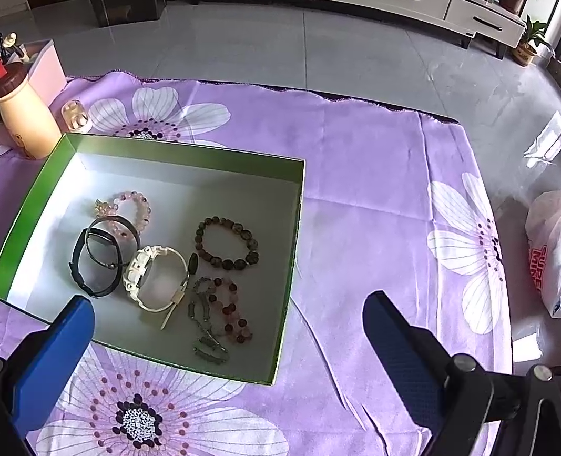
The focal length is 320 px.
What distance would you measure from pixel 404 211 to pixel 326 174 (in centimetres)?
10.9

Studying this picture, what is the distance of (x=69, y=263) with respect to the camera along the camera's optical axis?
0.921ft

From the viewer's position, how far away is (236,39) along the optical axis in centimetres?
130.5

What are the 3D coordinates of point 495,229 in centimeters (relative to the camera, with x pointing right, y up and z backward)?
(31.3, -0.8, -39.3)

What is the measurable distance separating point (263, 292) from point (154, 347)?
0.393 ft

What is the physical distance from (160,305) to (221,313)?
62mm

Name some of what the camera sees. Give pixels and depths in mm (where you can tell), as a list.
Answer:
- cream watch (152, 277): 312 mm
- black band (94, 267)
- metal bangle (112, 230)
- green box (30, 201): 264 mm
- dark bead bracelet (228, 243)
- red bead bracelet (231, 309)

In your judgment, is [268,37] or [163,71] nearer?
[163,71]

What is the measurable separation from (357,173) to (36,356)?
0.394 meters

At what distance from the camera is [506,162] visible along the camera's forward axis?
1.135 m

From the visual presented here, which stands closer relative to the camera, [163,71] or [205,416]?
[205,416]

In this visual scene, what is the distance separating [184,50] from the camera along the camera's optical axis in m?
1.238

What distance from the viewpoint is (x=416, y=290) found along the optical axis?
33.9 cm

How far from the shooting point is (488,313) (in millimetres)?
331

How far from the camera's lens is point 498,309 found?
1.096 ft

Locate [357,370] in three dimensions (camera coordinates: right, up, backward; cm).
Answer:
(8.0, -14.0, -29.4)

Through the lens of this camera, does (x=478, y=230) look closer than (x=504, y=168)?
Yes

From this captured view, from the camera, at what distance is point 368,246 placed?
0.358m
